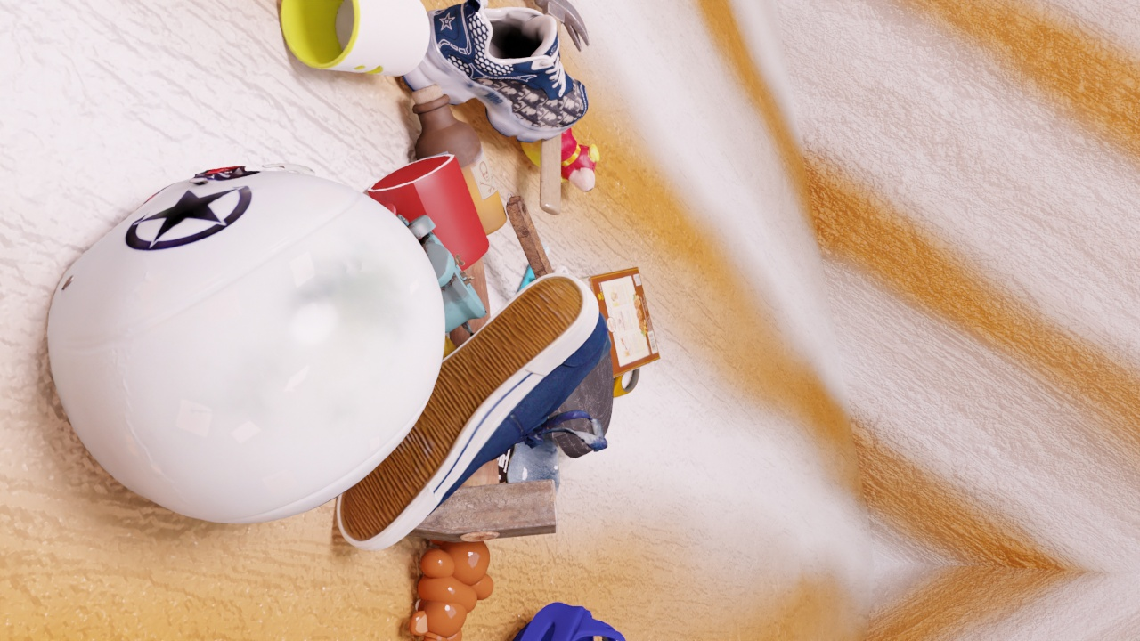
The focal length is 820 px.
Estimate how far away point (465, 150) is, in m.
0.806
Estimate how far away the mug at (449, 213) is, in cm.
77.6
